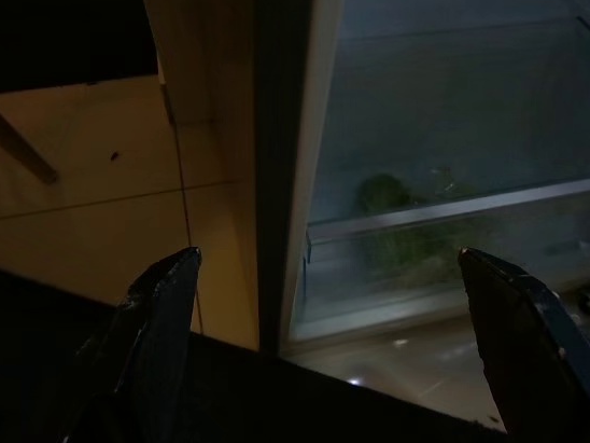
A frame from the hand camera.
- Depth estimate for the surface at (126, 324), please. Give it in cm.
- 7.4 centimetres.
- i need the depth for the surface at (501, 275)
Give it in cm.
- 8.8 centimetres.
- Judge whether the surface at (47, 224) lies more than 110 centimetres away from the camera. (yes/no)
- No.
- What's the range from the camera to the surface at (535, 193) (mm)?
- 413 millimetres.
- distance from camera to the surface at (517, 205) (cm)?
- 41.6 centimetres.
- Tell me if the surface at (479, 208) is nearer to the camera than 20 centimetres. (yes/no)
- No.
